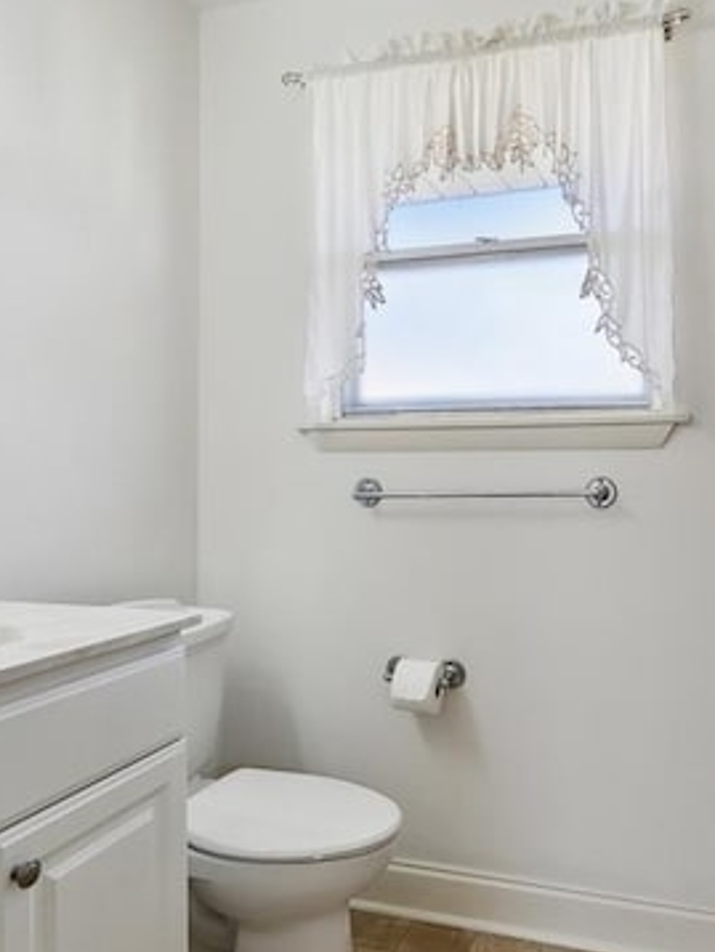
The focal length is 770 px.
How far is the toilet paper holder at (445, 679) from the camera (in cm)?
190.3
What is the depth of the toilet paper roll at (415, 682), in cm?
185.4
